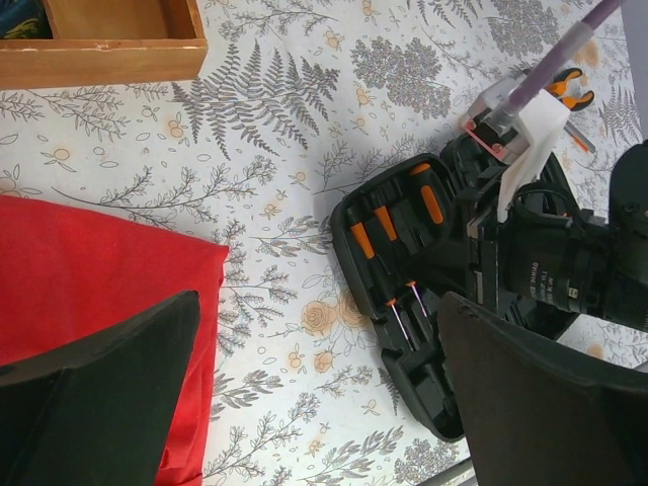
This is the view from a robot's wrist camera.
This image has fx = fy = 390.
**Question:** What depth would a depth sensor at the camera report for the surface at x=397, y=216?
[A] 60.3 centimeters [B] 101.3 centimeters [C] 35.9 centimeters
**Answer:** C

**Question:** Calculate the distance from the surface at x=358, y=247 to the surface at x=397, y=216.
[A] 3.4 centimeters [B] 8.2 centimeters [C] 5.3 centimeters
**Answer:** C

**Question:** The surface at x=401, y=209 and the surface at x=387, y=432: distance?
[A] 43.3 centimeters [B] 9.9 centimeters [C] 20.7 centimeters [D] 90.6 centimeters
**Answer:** C

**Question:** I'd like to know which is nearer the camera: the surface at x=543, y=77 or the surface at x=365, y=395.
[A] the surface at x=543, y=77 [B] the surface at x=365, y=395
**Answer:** A

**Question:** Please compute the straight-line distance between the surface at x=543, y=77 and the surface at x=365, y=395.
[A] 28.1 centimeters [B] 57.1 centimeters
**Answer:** A

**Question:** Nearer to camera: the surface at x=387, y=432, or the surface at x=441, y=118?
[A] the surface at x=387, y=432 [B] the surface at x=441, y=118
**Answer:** A

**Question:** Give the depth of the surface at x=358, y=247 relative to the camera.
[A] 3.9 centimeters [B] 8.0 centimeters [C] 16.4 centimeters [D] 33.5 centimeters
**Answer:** D

